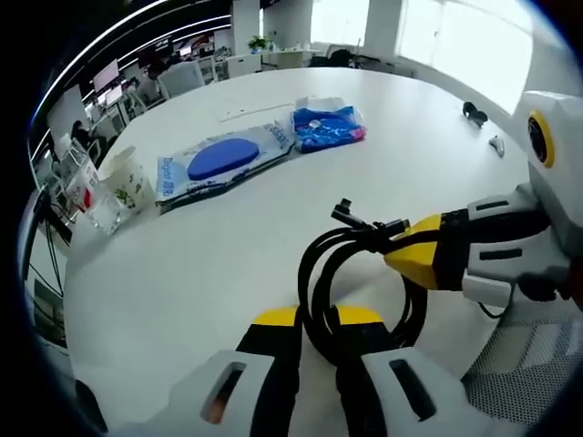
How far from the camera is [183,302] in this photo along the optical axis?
0.144m

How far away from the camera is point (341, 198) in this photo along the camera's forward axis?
225mm

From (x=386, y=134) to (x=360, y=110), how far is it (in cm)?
12.2

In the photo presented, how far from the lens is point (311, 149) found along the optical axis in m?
0.276

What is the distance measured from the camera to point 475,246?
0.078 meters

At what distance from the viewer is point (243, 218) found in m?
0.203

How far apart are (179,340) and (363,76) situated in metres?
1.141

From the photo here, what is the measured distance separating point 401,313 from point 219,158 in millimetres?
292

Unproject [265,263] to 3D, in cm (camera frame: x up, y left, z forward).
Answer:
(-3.6, 4.2, 17.4)

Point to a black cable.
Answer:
[355, 272]

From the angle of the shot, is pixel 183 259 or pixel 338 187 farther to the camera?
pixel 338 187

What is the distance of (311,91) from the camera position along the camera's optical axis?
48.1 cm

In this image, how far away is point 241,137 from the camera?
279mm

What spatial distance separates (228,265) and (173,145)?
0.325 meters

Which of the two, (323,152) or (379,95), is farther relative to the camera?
(379,95)

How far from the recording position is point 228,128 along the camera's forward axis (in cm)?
32.9

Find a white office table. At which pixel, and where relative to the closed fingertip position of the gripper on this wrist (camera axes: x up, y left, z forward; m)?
[210,263], offset (0.012, 0.096, 0.046)

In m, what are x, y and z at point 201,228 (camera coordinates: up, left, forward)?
(-0.004, 0.122, 0.193)
